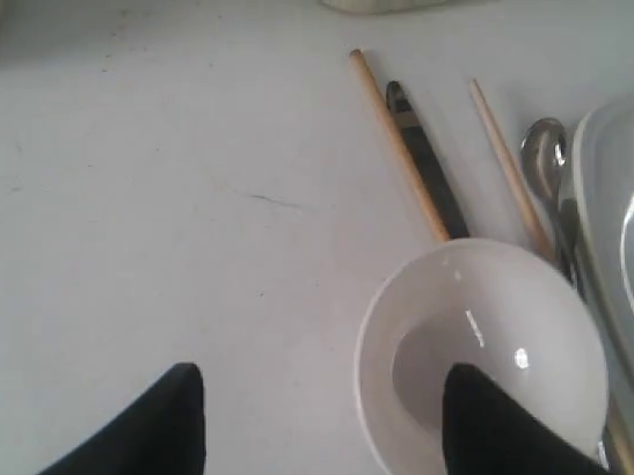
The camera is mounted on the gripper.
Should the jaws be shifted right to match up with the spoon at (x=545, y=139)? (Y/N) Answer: Y
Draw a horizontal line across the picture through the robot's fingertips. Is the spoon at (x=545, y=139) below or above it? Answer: above
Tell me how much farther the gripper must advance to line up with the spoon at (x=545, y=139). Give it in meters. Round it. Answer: 0.22
